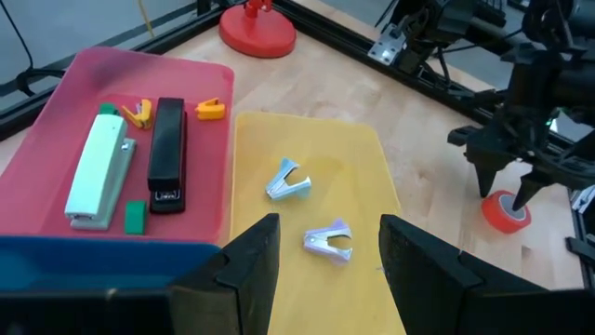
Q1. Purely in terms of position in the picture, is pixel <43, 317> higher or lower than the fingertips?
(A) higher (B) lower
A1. (B) lower

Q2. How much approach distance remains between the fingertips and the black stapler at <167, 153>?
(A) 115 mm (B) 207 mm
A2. (B) 207 mm

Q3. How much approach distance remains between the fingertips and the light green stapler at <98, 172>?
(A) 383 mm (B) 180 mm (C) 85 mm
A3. (B) 180 mm

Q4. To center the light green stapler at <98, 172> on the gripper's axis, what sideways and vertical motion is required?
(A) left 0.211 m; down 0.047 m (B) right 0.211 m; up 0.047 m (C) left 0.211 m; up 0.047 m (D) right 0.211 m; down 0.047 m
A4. (A) left 0.211 m; down 0.047 m

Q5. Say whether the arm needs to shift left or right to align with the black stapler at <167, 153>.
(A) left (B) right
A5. (A) left

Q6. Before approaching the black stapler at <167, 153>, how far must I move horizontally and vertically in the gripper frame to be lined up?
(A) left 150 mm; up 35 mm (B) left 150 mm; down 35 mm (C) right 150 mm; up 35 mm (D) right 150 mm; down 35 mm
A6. (B) left 150 mm; down 35 mm

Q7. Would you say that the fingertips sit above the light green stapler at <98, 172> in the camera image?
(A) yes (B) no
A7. (B) no

